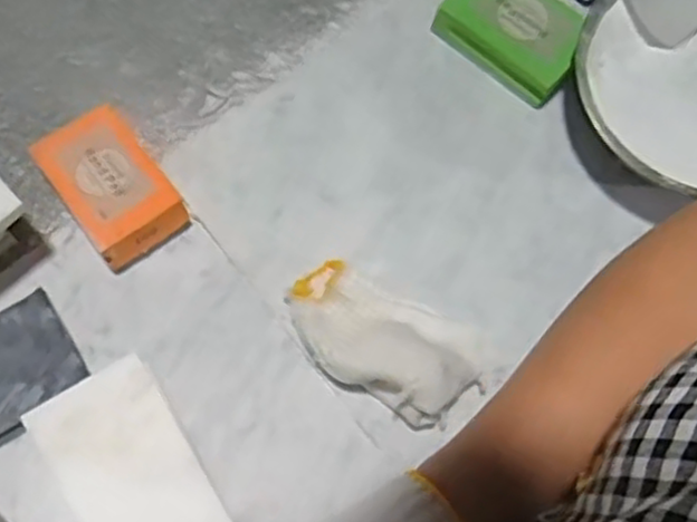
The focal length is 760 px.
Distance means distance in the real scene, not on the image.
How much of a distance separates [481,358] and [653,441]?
258 millimetres

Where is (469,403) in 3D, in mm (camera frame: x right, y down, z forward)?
(75, 88, 479)

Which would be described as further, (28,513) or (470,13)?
(470,13)

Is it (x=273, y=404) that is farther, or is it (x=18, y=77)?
(x=18, y=77)

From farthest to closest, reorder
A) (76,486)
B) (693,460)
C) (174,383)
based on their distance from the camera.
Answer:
(174,383)
(76,486)
(693,460)

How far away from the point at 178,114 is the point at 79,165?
87mm

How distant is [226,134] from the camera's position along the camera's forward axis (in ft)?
1.691

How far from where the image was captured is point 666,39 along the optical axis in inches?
20.66

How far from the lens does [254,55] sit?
1.773 ft

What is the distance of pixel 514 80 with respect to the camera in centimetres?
53.5

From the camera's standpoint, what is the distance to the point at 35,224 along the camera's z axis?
484 mm

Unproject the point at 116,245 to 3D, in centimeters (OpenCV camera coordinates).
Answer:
(-14.0, -0.9, 44.8)

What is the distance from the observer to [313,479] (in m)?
0.453

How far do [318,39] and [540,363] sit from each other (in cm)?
32.5

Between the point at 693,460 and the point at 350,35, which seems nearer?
the point at 693,460

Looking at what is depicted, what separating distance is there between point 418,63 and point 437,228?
125 millimetres

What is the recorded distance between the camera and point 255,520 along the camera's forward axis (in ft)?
1.437

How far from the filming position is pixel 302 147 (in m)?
0.512

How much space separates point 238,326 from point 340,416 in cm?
8.4

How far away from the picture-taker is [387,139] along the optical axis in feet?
1.712

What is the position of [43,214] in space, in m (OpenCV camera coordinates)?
(-0.201, -0.031, 0.486)

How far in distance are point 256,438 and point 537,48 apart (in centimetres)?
31.5

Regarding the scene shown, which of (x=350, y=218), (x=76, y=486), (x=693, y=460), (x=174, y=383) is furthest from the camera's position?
(x=350, y=218)
